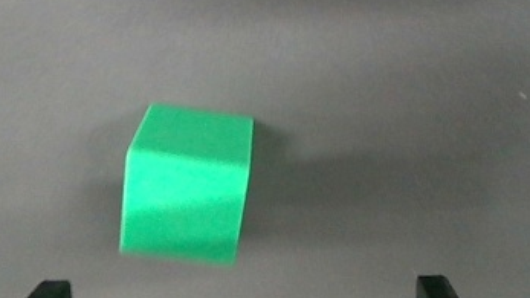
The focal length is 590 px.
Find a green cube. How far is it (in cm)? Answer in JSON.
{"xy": [187, 184], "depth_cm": 16.8}
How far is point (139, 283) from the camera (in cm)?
22.3
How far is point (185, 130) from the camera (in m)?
0.183
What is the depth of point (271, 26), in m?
0.187
